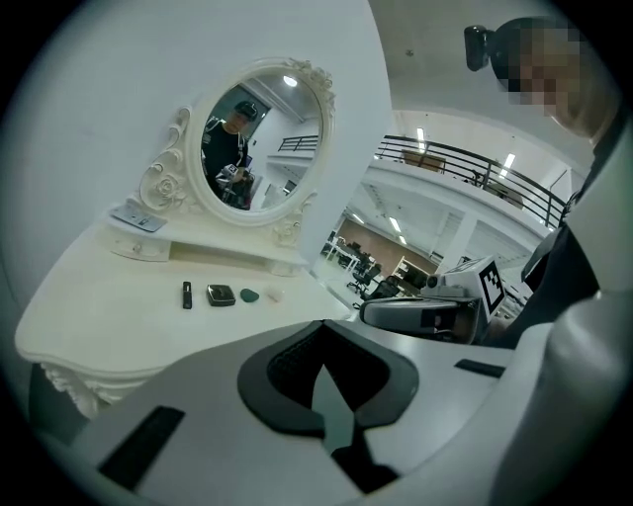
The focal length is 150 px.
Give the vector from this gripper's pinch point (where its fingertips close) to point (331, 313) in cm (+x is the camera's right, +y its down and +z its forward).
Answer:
(4.9, 20.8, 47.4)

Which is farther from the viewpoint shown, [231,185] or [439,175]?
[439,175]

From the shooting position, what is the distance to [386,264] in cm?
427.6

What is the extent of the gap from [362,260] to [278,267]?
4.153 metres

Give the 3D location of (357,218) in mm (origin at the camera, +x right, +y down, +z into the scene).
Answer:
(1174, -922, 4299)

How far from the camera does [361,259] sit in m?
4.496

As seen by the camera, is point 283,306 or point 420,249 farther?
point 420,249

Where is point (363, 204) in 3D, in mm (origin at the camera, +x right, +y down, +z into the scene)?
(1260, -1271, 3946)

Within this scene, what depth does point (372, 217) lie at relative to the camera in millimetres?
4124

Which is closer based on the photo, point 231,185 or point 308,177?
point 231,185

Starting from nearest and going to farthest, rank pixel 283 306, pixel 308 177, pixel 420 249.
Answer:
pixel 283 306 < pixel 308 177 < pixel 420 249

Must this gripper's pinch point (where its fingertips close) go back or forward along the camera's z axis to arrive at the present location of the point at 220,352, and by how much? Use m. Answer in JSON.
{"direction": "back", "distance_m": 0.051}

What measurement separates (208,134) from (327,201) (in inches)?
24.95

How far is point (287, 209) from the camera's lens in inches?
25.46

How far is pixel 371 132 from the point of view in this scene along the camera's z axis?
0.781 m

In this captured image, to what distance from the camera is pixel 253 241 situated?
61.8 centimetres

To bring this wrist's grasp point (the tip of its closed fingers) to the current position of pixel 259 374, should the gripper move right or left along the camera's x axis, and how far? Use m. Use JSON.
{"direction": "left", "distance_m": 0.032}

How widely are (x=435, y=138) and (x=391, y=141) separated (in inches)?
76.76

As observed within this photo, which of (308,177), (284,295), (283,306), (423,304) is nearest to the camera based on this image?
(423,304)

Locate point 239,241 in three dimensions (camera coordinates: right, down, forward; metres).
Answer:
(-0.304, -0.033, 0.546)

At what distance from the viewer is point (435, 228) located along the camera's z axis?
300.4cm

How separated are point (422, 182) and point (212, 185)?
9.293 feet

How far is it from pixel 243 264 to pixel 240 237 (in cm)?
11.0

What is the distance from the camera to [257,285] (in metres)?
0.505

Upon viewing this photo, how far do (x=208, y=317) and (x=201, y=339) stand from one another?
62mm

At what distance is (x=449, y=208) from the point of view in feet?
6.225

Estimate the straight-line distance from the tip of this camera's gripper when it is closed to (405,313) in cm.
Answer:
7.2
